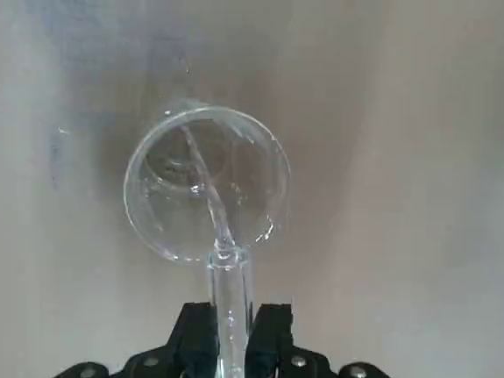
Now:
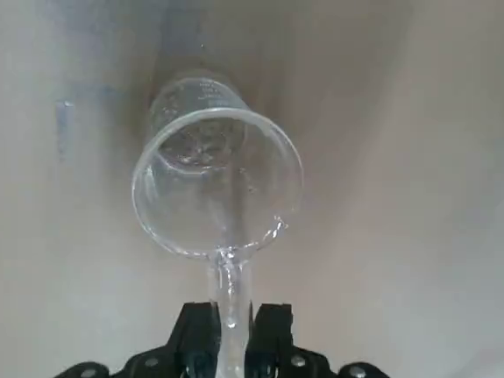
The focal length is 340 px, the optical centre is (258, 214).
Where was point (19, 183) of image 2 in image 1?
[14, 213]
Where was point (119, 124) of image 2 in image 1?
[111, 150]
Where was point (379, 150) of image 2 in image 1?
[363, 161]
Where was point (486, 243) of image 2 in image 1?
[481, 248]
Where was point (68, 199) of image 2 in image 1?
[63, 227]
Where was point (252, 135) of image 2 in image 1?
[239, 151]
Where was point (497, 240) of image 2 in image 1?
[491, 245]
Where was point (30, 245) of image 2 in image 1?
[24, 276]
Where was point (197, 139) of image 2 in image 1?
[187, 159]
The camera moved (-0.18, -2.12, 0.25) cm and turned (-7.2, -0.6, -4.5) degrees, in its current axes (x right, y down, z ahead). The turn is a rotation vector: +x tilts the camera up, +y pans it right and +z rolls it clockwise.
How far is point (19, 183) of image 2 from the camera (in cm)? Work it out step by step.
In image 1: (14, 213)
Lens distortion: small
Without the rotation = (14, 213) rotated by (7.2, 0.6, 4.5) degrees = (19, 151)
Parallax in y = 151 − 183 = -32 px
Pixels from centre = 151 − 214 = -63 px
Depth = (focal length × move down − pixels from centre × move ahead) / parallax = (340 × (-2.12) − (-63) × 0.25) / (-32) = (-720.8 − (-15.75)) / (-32) = -705.05 / (-32) = 22.0 cm
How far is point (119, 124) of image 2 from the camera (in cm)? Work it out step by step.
In image 1: (111, 150)
Lens distortion: small
Without the rotation = (111, 150) rotated by (7.2, 0.6, 4.5) degrees = (118, 93)
Parallax in y = 93 − 124 = -31 px
Pixels from centre = 93 − 214 = -121 px
Depth = (focal length × move down − pixels from centre × move ahead) / parallax = (340 × (-2.12) − (-121) × 0.25) / (-31) = (-720.8 − (-30.25)) / (-31) = -690.55 / (-31) = 22.3 cm
